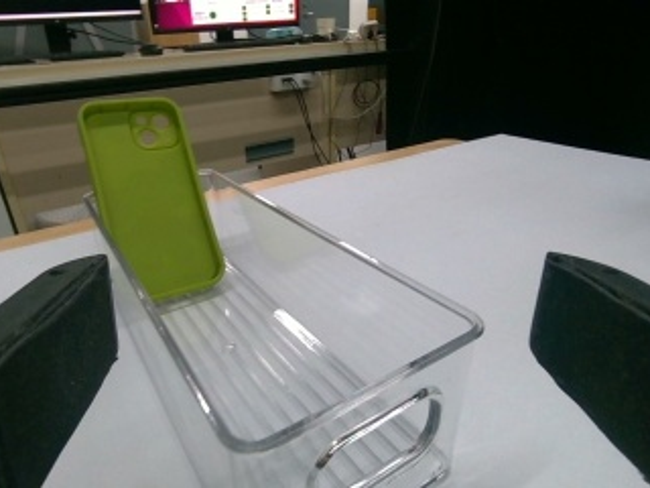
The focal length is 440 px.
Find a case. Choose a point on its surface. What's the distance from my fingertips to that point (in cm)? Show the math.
Where the fingertips would meet: at (312, 272), depth ~ 11.4 cm
Case: at (151, 200), depth ~ 32.1 cm
Forward = object depth - fingertip depth = 32.1 - 11.4 = 20.7 cm
Right of the fingertips ~ -10.0 cm
Down from the fingertips ~ -3.9 cm
Total distance = sqrt(forward**2 + right**2 + down**2) = sqrt(20.7**2 + (-10.0)**2 + (-3.9)**2) = 23.3 cm
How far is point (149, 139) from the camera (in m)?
0.34
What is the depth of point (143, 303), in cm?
17.6
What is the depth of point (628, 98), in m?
1.12
